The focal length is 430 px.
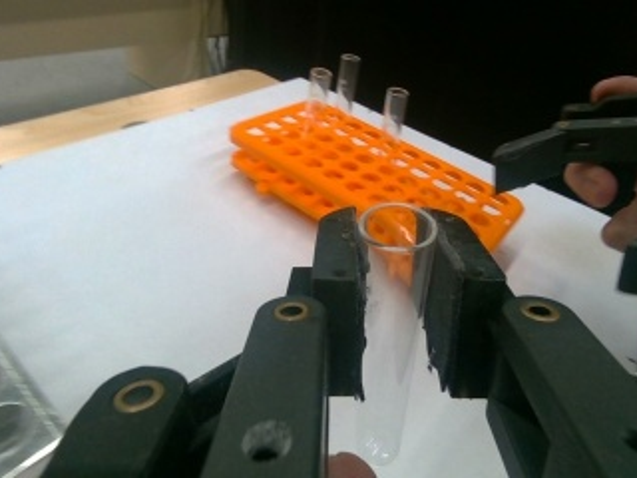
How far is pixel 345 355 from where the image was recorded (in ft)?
0.272

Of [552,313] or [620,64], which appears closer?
[552,313]

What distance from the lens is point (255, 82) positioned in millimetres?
648

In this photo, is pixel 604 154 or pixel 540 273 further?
pixel 540 273

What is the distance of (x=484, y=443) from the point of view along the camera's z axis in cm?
24.3

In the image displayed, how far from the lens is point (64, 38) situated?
146.6cm

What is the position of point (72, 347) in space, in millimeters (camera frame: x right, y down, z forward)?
(-141, 62, 255)

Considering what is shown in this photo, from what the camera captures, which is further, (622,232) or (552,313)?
(622,232)

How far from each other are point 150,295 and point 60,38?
1.543m

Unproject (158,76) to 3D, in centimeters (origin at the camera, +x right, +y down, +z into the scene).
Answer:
(-74.2, -75.5, 205.0)

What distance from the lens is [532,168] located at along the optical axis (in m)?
0.217

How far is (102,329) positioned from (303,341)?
241mm

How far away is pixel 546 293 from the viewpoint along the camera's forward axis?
0.347 metres

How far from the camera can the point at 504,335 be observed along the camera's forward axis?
0.070 meters

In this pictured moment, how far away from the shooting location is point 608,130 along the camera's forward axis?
20.3 centimetres

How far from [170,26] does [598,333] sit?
1813 mm

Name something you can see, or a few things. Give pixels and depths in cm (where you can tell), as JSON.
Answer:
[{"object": "orange rack", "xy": [371, 170], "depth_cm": 36.3}, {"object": "clear glass test tube", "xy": [391, 329]}]

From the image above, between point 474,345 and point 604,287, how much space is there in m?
0.355
